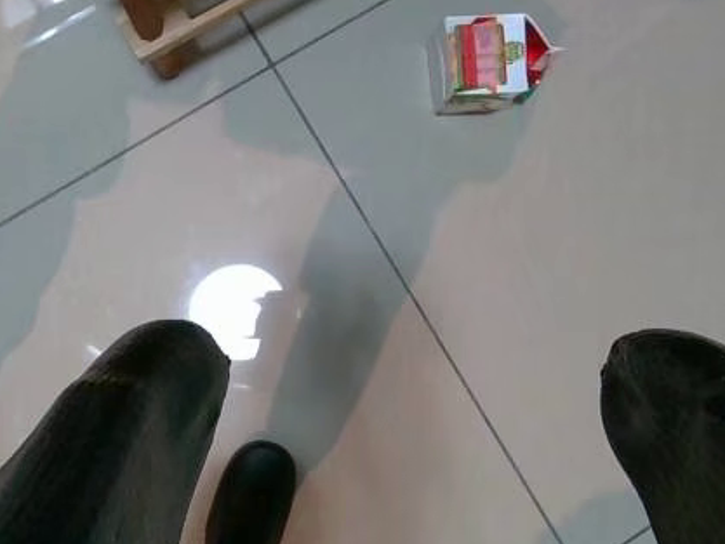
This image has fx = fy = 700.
### From this photo, how wide is the small carton in cm? Tell me briefly.
Close to 11.0 cm.

### What is the depth value of the small carton in cm? Tell me briefly.
Depth: 61.5 cm.

